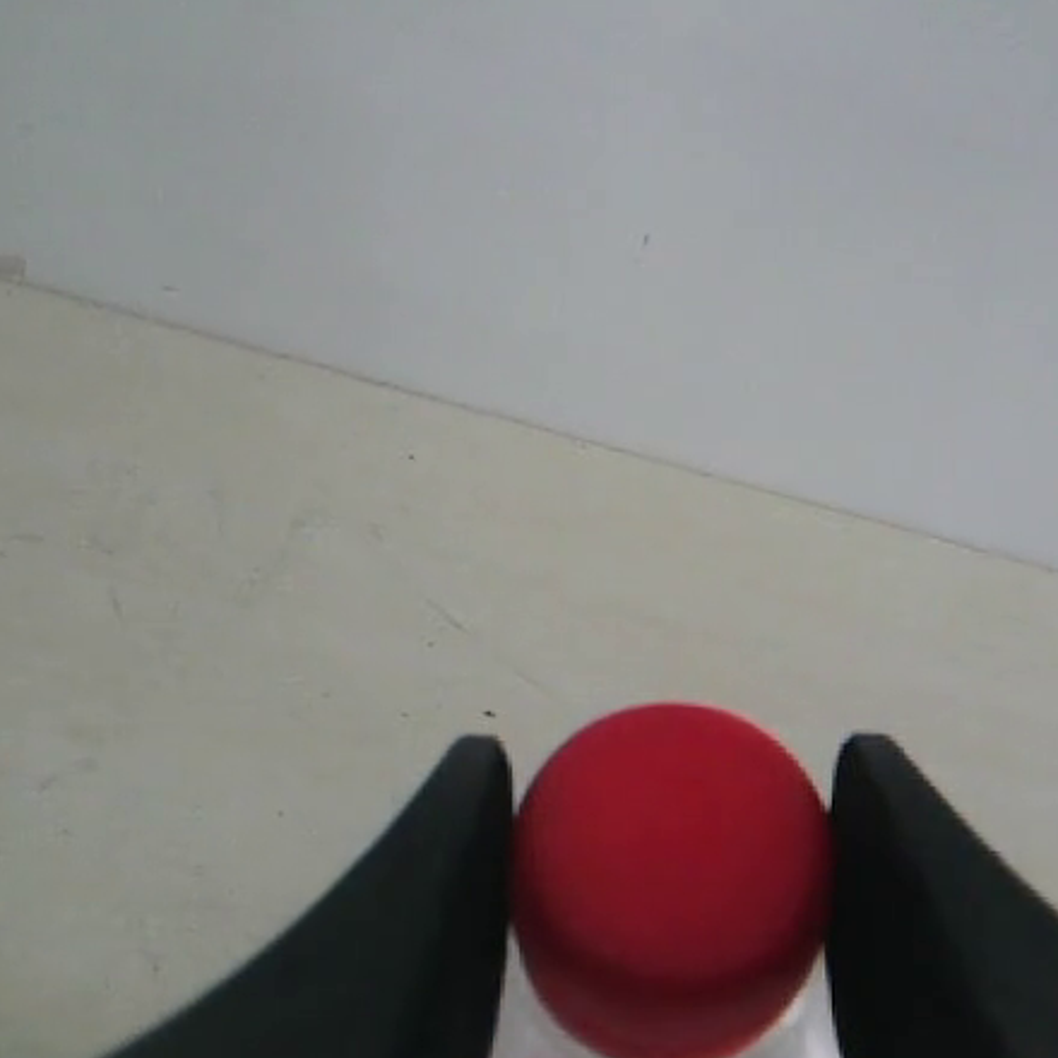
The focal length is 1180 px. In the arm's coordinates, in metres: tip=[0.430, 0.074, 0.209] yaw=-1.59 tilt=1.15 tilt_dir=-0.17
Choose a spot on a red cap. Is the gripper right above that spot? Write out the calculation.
Red cap: pixel (672, 881)
Where the gripper would land: (674, 821)
Gap right in the image ≈ -0.004 m
Gap up in the image ≈ -0.012 m
Image right, in the arm's axes = (cos(yaw), sin(yaw)) = (cos(-1.59), sin(-1.59)) = (-0.019, -1.000)
Image up, in the arm's axes = (-sin(yaw), cos(yaw)) = (1.000, -0.019)
Move = gap right * image right + gap up * image up = -0.004 * (-0.019, -1.000) + (-0.012) * (1.000, -0.019) = (-0.012, 0.004) m
Goal = tip + move = (0.430, 0.074) + (-0.012, 0.004) = (0.418, 0.078) m
Distance to move = sqrt((-0.012)^2 + 0.004^2) = 0.013 m
Lined up (within 0.02 m)? 0.013 < 0.02, so yes
